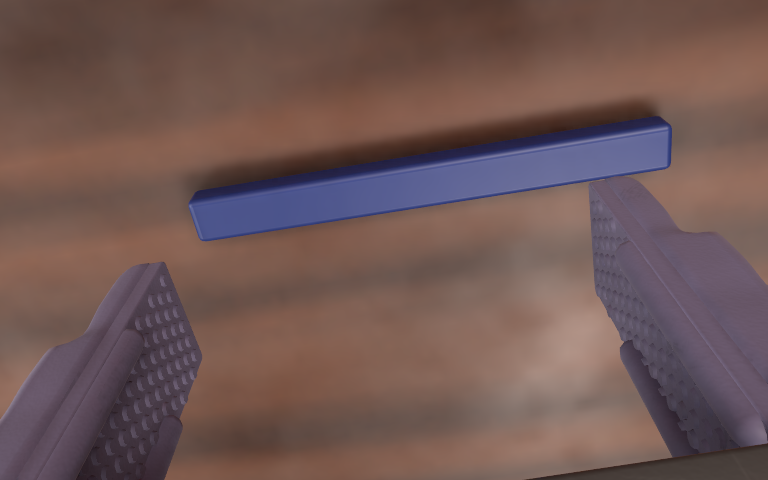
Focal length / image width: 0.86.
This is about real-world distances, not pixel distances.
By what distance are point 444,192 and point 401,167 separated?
1.5 centimetres

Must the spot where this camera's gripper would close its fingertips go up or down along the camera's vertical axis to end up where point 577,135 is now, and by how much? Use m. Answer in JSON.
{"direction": "up", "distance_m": 0.038}

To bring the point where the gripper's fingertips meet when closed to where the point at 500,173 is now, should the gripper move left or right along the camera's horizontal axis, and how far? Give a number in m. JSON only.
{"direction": "right", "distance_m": 0.033}

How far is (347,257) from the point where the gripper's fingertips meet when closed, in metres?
0.061

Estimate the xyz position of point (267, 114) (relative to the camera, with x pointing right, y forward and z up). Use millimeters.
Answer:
(-34, 192, 36)

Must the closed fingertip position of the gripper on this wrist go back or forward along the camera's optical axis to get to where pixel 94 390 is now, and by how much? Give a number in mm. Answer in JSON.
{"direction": "back", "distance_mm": 42}

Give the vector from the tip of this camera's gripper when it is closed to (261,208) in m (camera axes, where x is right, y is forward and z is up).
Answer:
(-0.036, 0.041, 0.017)

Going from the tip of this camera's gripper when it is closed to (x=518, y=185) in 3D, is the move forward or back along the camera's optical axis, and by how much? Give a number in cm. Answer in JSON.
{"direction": "forward", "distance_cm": 3.8}

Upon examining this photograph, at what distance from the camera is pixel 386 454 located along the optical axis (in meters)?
0.253

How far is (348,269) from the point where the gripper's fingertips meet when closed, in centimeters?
6.3

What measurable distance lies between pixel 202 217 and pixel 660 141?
0.133m

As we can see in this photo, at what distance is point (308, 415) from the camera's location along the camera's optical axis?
0.244 metres

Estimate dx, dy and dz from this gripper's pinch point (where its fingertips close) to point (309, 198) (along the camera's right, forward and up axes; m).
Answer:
(-0.021, 0.040, 0.020)

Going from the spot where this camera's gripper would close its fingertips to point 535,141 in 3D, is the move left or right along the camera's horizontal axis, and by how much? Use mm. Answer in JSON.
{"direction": "right", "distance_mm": 43}

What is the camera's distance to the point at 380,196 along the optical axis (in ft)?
0.632

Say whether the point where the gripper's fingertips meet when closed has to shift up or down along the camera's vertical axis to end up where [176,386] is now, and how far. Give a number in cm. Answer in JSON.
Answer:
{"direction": "down", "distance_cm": 2.4}

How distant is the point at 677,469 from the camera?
0.203 ft

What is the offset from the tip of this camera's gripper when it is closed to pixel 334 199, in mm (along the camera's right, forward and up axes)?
(-14, 40, 20)

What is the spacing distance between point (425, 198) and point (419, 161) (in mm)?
11

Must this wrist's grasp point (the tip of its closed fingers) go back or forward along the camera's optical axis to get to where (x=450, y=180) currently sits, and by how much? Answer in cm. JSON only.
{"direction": "forward", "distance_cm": 3.7}
